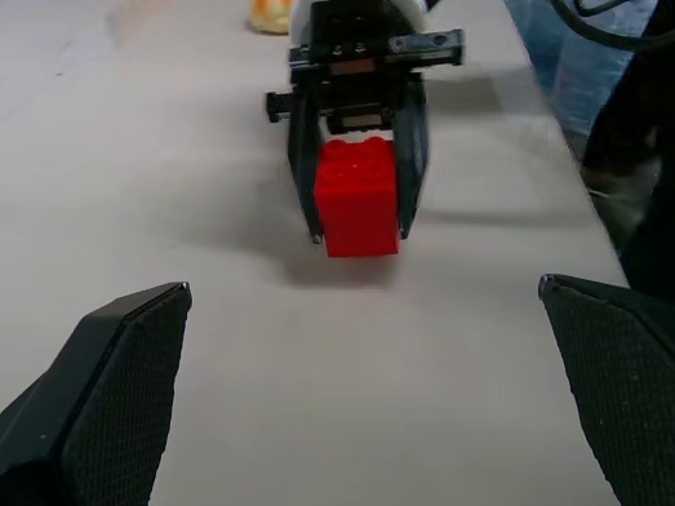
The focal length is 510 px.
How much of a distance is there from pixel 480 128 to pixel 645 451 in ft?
0.87

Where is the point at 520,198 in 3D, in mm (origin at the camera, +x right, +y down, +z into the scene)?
(91, -27, 257)

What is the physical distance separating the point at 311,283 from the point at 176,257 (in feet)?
0.23

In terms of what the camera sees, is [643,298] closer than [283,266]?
Yes

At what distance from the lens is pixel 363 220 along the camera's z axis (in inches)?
7.96

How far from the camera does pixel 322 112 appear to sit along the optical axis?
9.37 inches

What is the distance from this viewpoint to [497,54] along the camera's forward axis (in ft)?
1.29

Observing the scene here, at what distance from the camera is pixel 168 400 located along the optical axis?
3.40 inches

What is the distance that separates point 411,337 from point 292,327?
1.85 inches

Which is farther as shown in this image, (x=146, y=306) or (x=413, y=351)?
(x=413, y=351)

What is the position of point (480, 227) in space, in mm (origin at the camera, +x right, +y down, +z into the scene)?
(67, -12, 241)

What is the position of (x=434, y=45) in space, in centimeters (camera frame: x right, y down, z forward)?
(4.0, -8.7, 21.6)

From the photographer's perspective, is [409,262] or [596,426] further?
[409,262]

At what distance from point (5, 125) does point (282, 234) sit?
0.26 m

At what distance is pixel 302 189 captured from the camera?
20.8 cm

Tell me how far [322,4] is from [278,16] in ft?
0.82

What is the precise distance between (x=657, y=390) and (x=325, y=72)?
193mm

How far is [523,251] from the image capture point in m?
0.23

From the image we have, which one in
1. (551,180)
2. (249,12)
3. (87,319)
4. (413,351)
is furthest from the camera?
(249,12)

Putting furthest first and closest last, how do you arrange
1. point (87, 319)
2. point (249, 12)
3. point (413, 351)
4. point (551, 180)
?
point (249, 12) → point (551, 180) → point (413, 351) → point (87, 319)

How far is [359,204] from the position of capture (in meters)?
0.20

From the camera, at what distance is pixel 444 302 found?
20.9 centimetres

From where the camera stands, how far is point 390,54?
0.22 meters
